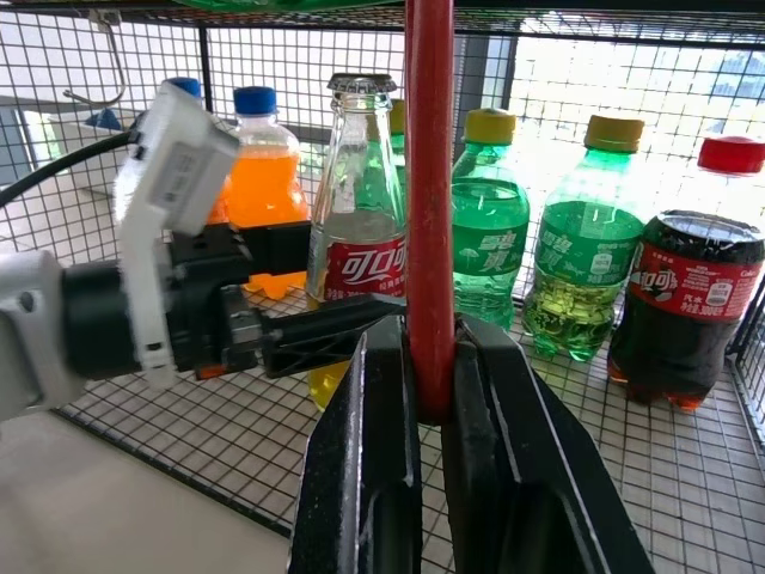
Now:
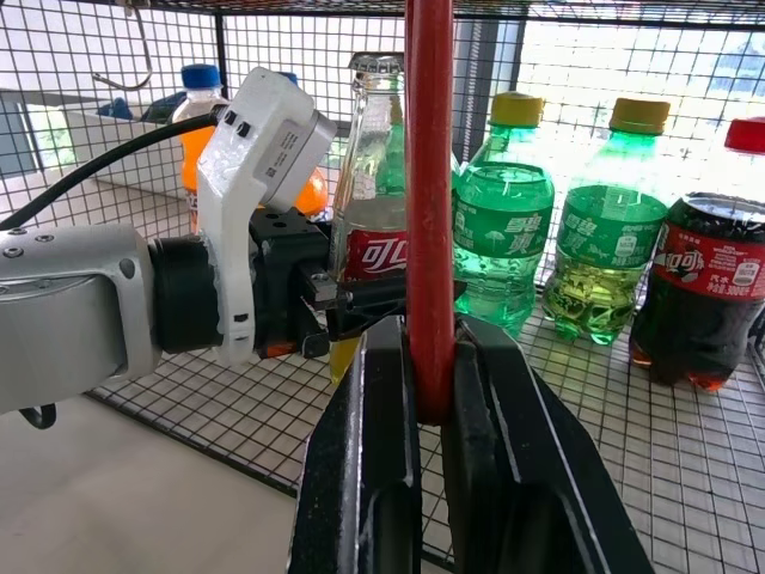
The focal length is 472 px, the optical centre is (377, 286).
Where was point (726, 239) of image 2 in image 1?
[698, 259]
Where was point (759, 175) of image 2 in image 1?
[732, 194]
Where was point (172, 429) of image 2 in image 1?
[138, 449]
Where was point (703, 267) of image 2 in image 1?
[676, 286]
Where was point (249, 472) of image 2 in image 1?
[212, 495]
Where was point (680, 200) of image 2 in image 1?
[655, 218]
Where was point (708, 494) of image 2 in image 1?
[678, 519]
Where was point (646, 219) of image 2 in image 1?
[621, 237]
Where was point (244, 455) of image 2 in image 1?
[208, 476]
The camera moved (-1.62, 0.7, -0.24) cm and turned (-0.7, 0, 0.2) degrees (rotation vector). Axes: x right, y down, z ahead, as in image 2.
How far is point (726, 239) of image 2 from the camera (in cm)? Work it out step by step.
Match in image 1: (698, 259)
Lens distortion: small
With the camera's turn undone = (698, 259) rotated by (0.7, 0, -0.2) degrees = (698, 252)
Shift in x = 698 - 726 = -28 px
Pixels from centre = 698 - 377 = 321 px
Depth = (focal length * move right - pixels from centre * move ahead) / shift = (472 * (-1.62) - 321 * (-0.24)) / (-28) = (-764.64 - (-77.04)) / (-28) = -687.6 / (-28) = 24.6 cm
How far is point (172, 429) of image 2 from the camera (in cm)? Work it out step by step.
Match in image 1: (138, 449)
Lens distortion: small
With the camera's turn undone = (138, 449) rotated by (0.7, 0, -0.2) degrees = (140, 443)
Shift in x = 140 - 172 = -32 px
Pixels from centre = 140 - 377 = -237 px
Depth = (focal length * move right - pixels from centre * move ahead) / shift = (472 * (-1.62) - (-237) * (-0.24)) / (-32) = (-764.64 - 56.88) / (-32) = -821.52 / (-32) = 25.7 cm
